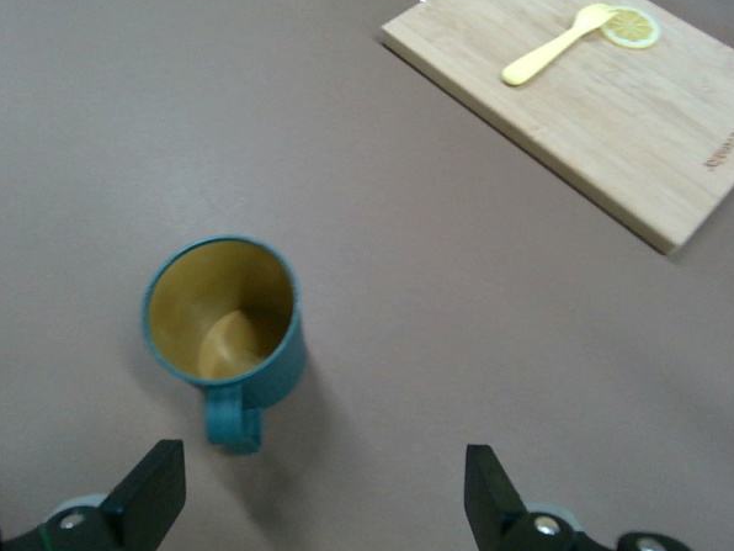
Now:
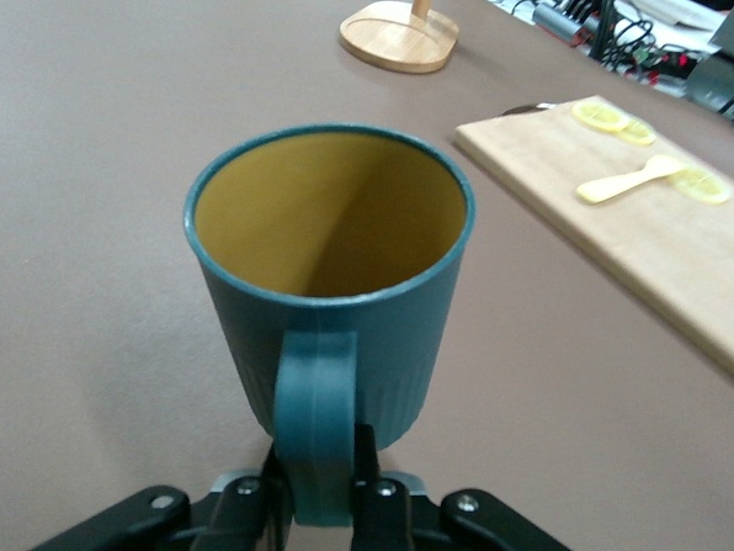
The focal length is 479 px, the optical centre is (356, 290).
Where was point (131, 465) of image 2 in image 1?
[175, 408]
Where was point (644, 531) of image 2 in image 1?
[546, 375]
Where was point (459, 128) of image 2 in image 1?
[385, 27]
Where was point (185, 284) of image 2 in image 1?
hidden
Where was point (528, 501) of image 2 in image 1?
[459, 372]
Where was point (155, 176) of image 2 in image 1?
[118, 163]
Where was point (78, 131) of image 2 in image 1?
[37, 132]
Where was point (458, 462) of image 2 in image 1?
[406, 355]
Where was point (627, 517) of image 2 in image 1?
[534, 367]
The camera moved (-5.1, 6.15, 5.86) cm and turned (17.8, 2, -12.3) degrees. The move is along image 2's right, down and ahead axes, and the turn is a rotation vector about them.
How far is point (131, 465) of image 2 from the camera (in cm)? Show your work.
Same point in image 1: (175, 408)
Lens distortion: small
Corrected for the turn = (175, 408) rotated by (-17.8, -2, 12.3) degrees = (90, 535)
Disparity in y = 535 - 465 = 70 px
Pixels from centre = 535 - 290 = 245 px
Depth = (focal length * move down - pixels from centre * move ahead) / disparity = (479 * 6.15 - 245 * 5.86) / 70 = (2945.85 - 1435.7) / 70 = 1510.15 / 70 = 21.6 cm
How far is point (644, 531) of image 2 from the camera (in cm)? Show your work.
Same point in image 1: (546, 375)
Lens distortion: small
Corrected for the turn = (546, 375) rotated by (-17.8, -2, 12.3) degrees = (508, 583)
Disparity in x = 508 - 644 = -136 px
Pixels from centre = 508 - 356 = 152 px
Depth = (focal length * move right - pixels from centre * move ahead) / disparity = (479 * (-5.1) - 152 * 5.86) / (-136) = (-2442.9 - 890.72) / (-136) = -3333.62 / (-136) = 24.5 cm
